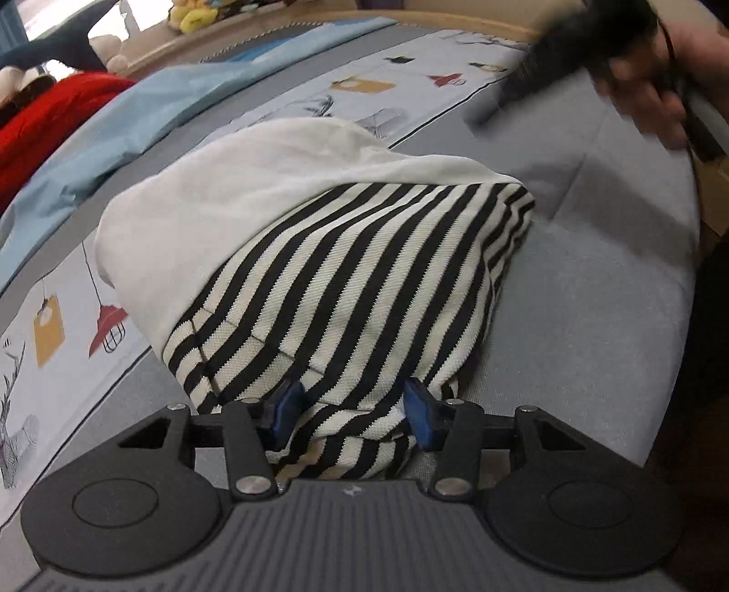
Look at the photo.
* **straight-line distance the grey bed at (592, 318) to point (228, 126):** 58.6cm
* **dist point (329, 125) to point (629, 328):** 28.8cm
* **direct distance point (582, 526)–point (343, 53):** 91.5cm
* **camera range to the grey bed at (592, 318):** 20.6cm
* **point (228, 126) vs point (582, 526) nearer camera:** point (582, 526)
* **depth at point (343, 53):** 66.9cm
* **closer to camera (point (629, 328) vs point (298, 582)):** point (298, 582)
